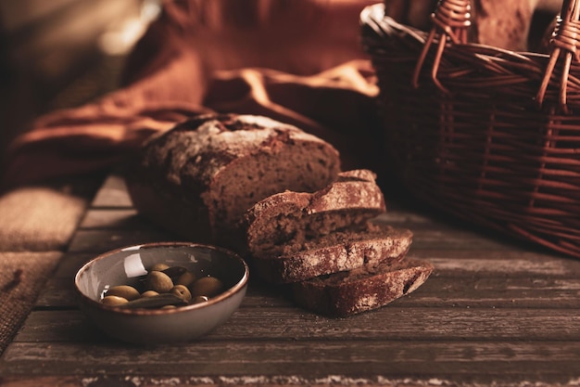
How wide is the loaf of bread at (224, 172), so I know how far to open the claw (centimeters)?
About 11.4 centimeters.
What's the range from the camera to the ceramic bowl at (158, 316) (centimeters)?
About 63.8 centimeters.
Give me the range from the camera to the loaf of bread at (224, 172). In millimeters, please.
About 809 millimeters.
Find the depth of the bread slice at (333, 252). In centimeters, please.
About 72.5 centimeters.
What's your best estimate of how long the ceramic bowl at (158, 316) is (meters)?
About 0.115 meters.
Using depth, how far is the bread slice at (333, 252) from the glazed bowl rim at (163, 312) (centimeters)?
About 14.8 centimeters.
